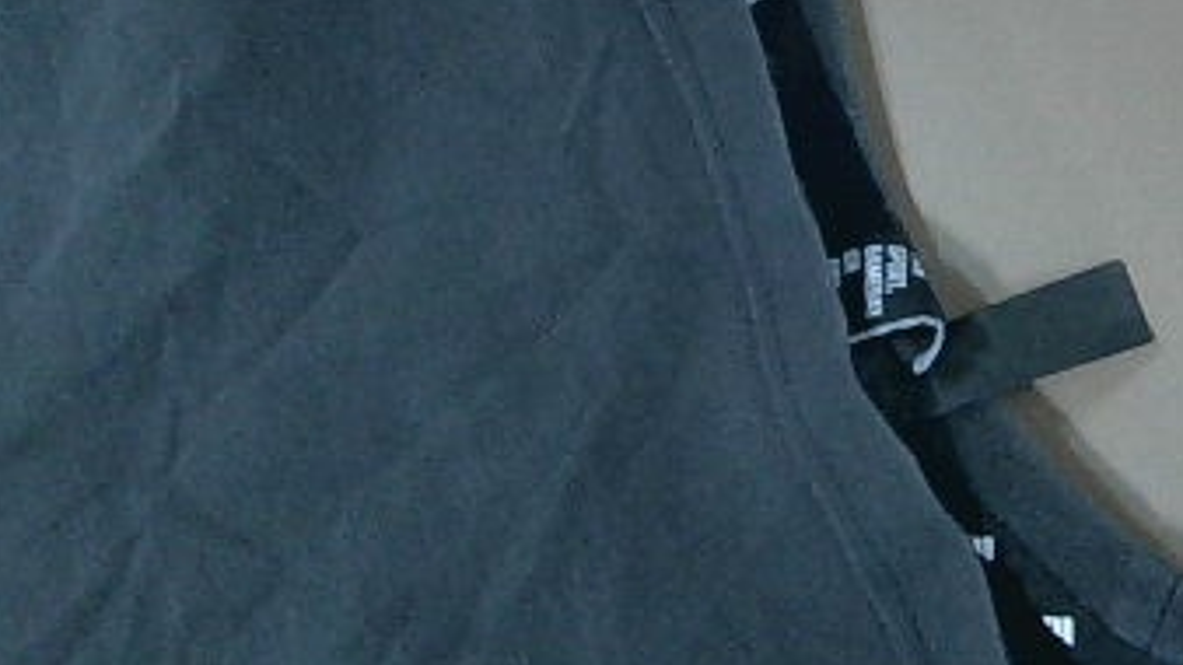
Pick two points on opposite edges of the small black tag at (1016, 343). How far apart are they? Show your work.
Physical size ≈ 5.0 cm
Endpoints: (872, 395), (1135, 301)
Apparent size = √((1135 - 872)² + (395 - 301)²) = 279 px
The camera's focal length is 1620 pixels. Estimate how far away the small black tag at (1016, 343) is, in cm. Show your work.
Distance = focal length × physical size / apparent size = 1620 × 5.0 / 279 = 29.0 cm
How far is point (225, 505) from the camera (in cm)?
37.0
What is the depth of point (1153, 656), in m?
0.26
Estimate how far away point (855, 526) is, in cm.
29.1
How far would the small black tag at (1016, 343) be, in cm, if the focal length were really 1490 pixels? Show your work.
Distance = focal length × physical size / apparent size = 1490 × 5.0 / 279 = 26.7 cm
